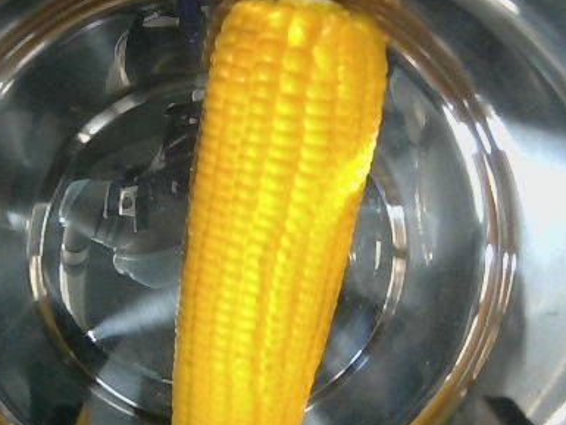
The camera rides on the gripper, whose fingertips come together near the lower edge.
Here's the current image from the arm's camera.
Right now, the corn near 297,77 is 9 cm from the gripper tips.
